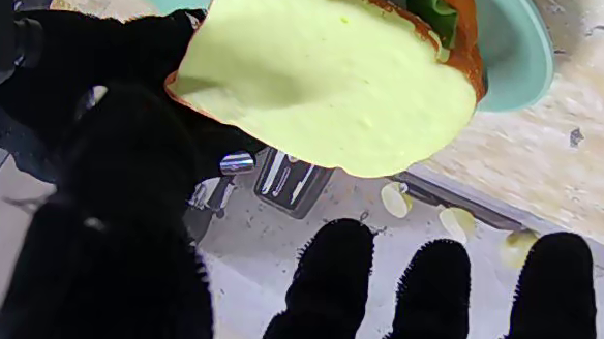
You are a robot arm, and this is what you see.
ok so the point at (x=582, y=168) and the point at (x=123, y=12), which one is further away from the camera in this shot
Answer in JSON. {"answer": "point at (x=123, y=12)"}
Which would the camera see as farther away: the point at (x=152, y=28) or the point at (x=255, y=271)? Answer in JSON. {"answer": "point at (x=255, y=271)"}
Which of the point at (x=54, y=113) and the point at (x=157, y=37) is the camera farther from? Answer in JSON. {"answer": "point at (x=157, y=37)"}
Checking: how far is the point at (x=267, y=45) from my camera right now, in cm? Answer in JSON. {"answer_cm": 24.3}
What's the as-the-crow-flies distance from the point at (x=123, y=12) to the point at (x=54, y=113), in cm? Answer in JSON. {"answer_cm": 53.5}
